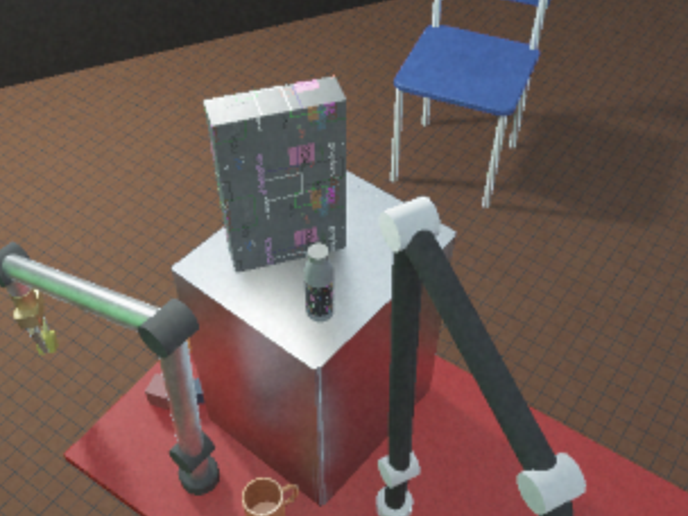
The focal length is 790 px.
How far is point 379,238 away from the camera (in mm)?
1366

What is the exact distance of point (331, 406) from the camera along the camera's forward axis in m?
1.305

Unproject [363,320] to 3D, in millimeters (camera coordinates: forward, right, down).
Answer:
(1247, 30, 100)

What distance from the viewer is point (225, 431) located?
165.7cm

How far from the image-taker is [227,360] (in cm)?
140.2

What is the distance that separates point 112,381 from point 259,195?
1.569 metres

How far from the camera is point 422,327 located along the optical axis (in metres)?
1.473

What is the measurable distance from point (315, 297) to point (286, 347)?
0.296 feet

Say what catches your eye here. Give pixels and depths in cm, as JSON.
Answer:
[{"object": "box", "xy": [281, 170], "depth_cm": 118.3}, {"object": "bottle", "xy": [320, 284], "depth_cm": 117.6}, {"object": "mug", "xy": [265, 501], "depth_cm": 154.5}]

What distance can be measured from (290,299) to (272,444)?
1.246 ft

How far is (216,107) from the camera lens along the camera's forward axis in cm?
111.4

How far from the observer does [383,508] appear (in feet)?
4.944

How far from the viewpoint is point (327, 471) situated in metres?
1.454

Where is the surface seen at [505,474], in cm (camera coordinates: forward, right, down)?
(159.5, 33.1, 44.3)

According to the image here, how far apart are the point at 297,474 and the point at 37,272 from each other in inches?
24.07
